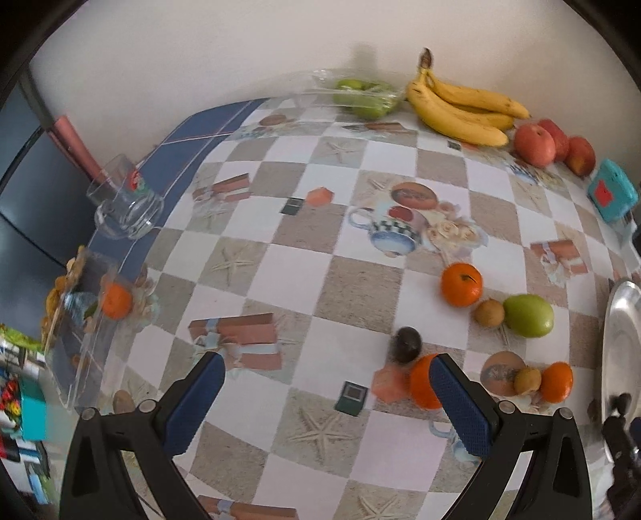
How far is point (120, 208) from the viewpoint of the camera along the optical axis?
0.25m

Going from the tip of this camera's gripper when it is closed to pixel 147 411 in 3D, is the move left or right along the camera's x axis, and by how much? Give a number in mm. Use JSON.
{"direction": "left", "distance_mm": 59}

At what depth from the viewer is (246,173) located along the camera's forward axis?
29.8cm

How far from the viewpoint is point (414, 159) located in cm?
26.8

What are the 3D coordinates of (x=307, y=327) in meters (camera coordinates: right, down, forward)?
(-0.014, 0.038, 0.203)

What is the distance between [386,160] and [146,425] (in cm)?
32.4

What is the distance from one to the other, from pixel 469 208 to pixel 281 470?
31.2cm

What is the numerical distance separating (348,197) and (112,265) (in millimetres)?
280

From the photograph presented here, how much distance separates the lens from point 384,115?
1.058ft

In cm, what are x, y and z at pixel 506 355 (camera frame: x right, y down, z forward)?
(15.8, 6.4, 16.5)

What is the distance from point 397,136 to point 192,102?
1.833 feet

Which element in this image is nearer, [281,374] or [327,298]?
[281,374]

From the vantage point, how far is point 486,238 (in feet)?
0.70

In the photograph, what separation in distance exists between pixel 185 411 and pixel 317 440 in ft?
0.43

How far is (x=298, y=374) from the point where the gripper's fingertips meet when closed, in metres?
0.07

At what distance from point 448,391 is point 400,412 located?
94 millimetres

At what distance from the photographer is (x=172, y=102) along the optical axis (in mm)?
455

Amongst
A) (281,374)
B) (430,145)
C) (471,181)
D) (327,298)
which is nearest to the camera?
(281,374)

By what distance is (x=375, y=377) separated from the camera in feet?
0.58

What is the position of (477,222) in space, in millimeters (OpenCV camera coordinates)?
(163, -63, 221)

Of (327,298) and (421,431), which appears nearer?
(421,431)

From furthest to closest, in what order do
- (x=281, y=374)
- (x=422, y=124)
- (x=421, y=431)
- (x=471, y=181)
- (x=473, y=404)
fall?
(x=422, y=124)
(x=471, y=181)
(x=281, y=374)
(x=421, y=431)
(x=473, y=404)

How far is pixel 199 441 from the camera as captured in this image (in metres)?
0.17

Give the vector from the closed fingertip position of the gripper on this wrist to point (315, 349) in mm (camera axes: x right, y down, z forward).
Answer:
(-7, 20, 64)

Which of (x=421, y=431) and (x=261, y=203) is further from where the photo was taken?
(x=261, y=203)

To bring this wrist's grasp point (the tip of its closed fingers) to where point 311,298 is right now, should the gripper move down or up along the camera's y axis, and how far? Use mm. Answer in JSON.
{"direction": "up", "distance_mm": 20}

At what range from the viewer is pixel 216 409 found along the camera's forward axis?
181mm
